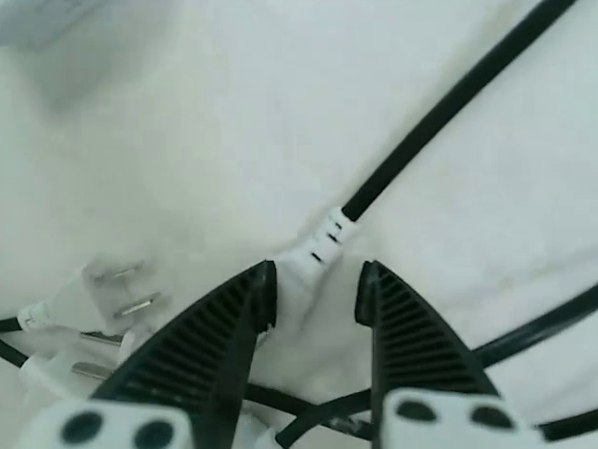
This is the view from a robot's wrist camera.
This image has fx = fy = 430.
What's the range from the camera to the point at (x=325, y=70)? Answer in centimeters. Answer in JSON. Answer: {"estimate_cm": 10.9}
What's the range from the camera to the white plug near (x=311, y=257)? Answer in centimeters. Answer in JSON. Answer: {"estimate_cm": 12.4}
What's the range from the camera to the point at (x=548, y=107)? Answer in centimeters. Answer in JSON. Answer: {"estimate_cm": 10.2}
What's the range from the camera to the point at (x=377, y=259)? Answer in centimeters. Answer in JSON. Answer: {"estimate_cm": 12.2}
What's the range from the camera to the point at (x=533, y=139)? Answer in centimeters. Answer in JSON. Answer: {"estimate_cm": 10.5}
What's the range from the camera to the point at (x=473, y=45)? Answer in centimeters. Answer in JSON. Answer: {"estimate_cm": 10.1}
